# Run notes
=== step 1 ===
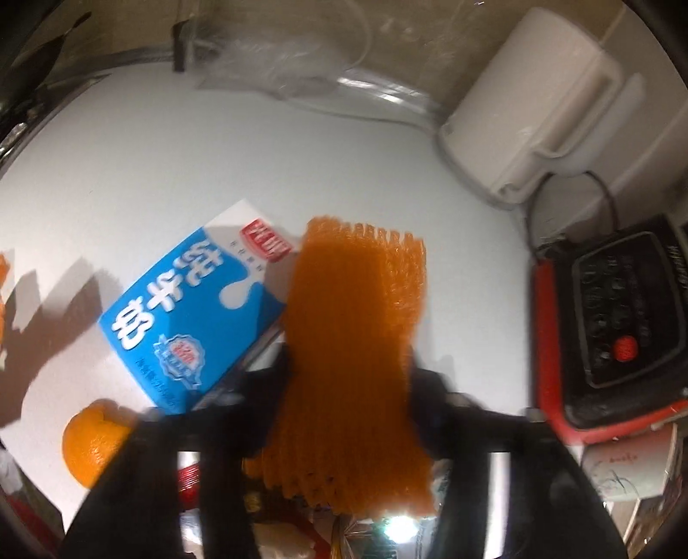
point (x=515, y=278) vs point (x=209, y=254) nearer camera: Point (x=209, y=254)
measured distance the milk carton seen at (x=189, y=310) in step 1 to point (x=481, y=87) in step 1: 0.338 metres
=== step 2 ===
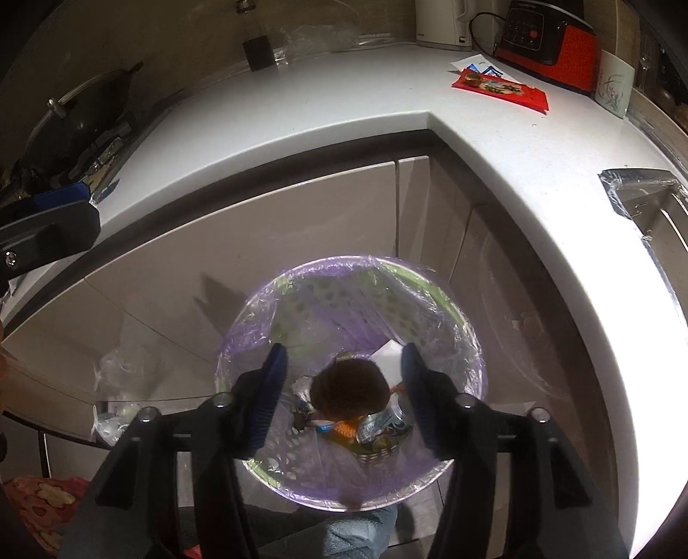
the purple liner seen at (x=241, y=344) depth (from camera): 0.272 metres
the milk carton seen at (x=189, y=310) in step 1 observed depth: 0.103 metres
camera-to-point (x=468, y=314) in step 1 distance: 0.196 metres
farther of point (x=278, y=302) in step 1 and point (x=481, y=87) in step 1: Point (x=481, y=87) in step 1
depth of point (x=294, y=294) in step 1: 0.116 metres
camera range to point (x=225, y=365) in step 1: 0.099 metres
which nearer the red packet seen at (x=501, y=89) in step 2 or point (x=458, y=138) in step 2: Point (x=458, y=138) in step 2
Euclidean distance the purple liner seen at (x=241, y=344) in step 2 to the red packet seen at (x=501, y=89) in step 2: 0.429 metres
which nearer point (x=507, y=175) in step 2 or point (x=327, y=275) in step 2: Point (x=507, y=175) in step 2
